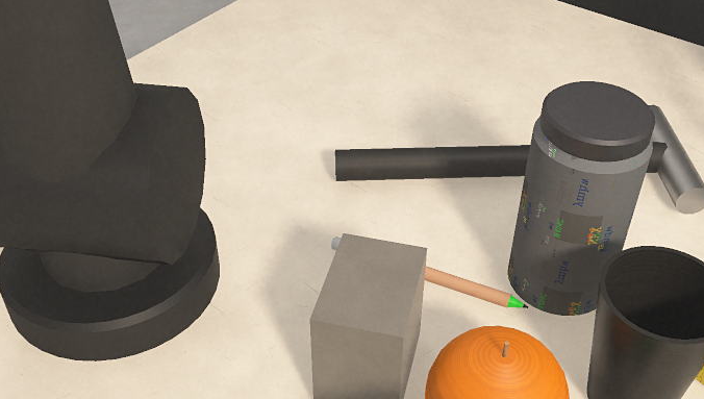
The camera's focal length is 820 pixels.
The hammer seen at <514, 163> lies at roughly 645 mm from the camera.
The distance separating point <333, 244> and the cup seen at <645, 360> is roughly 238 mm.
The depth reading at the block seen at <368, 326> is 442 mm.
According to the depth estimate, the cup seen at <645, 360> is 431 mm from the camera.
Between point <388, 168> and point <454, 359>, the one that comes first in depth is point <454, 359>.
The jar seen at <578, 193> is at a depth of 476 mm.
